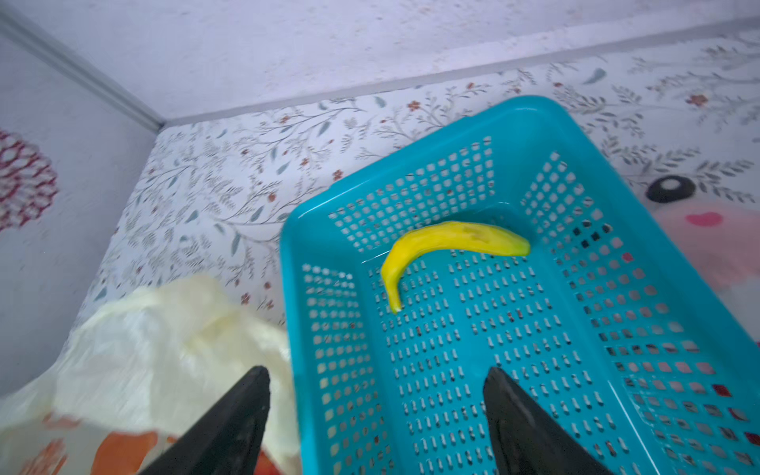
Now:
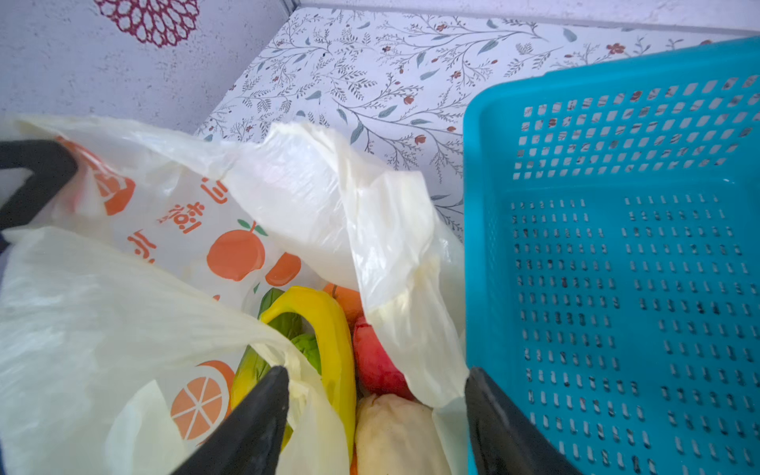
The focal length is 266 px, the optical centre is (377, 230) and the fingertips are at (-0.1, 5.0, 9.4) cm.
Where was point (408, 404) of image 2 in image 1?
out of view
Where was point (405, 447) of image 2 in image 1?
out of view
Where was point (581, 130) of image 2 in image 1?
[381, 210]
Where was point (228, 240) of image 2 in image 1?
[108, 446]
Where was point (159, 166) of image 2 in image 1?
out of view
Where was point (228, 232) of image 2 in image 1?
[104, 440]
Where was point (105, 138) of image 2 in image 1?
out of view
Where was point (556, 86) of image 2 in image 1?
[340, 195]
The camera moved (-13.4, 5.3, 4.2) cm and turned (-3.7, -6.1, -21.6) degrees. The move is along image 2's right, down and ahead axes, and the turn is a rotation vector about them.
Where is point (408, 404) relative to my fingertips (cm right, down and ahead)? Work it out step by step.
In image 1: out of view, so can't triangulate
Depth by eye ~ 18.9 cm
Right of the camera ~ 2.2 cm
Down from the camera ~ 11.6 cm
From the fingertips = (right, down, depth) - fingertips = (2.2, 11.6, 18.9) - (-0.1, 5.0, 9.4) = (2.3, 6.6, 9.5) cm
Is that point where the fingertips would close? no
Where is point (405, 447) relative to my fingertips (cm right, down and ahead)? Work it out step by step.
In image 1: out of view, so can't triangulate
Depth by eye ~ 17.2 cm
Right of the camera ~ 1.8 cm
Down from the camera ~ 13.2 cm
From the fingertips = (right, down, depth) - fingertips = (1.8, 13.2, 17.2) - (-0.1, 5.0, 9.4) = (1.9, 8.2, 7.8) cm
Is that point where the fingertips would close? no
